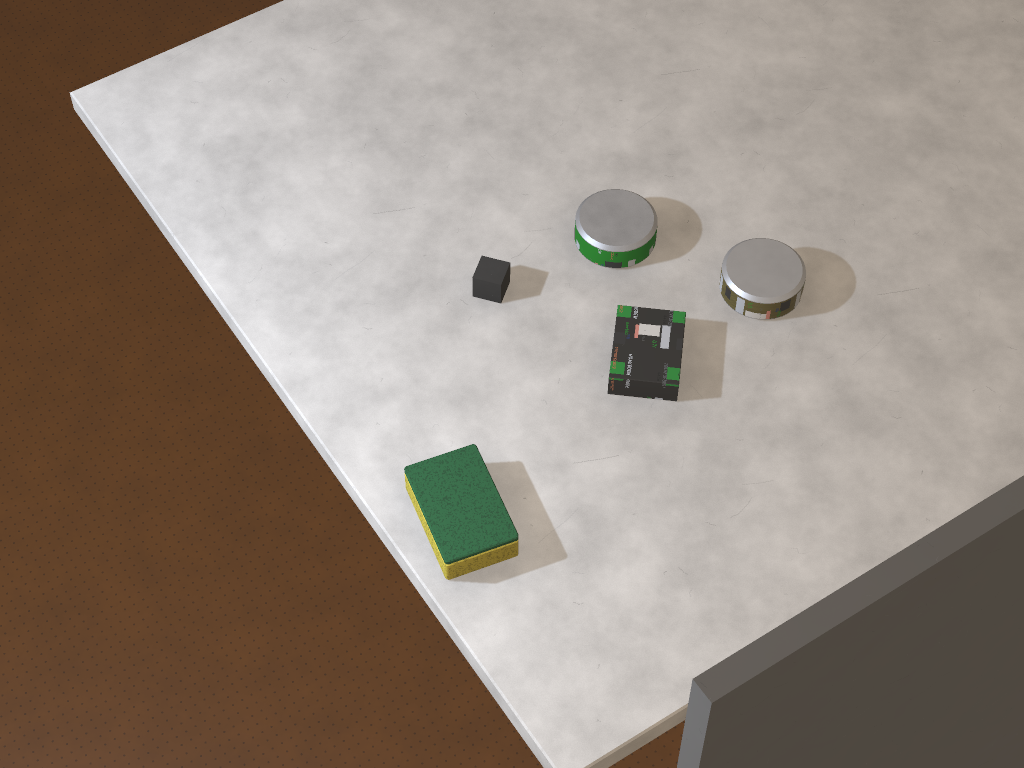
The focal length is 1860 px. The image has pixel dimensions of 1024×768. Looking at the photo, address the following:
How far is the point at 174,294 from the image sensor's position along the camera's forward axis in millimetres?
2934

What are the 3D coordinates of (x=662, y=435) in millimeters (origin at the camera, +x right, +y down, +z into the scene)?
(146, 50, 1801)

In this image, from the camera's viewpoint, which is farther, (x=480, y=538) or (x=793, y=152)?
(x=793, y=152)

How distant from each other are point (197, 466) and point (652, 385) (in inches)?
44.10

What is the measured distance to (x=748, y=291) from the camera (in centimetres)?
186.0

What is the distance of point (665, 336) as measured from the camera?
1.834m

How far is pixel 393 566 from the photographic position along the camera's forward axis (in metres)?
2.647

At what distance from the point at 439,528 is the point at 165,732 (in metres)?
0.953

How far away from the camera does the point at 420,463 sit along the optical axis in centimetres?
174.0

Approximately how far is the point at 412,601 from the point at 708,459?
92.2 centimetres

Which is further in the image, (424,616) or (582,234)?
(424,616)

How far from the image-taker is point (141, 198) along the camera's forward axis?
1997mm

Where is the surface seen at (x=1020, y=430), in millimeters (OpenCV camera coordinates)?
(493, 45, 1805)

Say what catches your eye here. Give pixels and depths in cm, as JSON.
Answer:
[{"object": "sponge", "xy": [461, 511], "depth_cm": 170.9}, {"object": "box", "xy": [647, 353], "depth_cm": 182.2}]

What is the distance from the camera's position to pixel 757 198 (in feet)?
6.491

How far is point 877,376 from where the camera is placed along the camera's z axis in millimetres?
1842

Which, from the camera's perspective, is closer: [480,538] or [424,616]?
[480,538]

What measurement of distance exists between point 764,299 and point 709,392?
112 mm
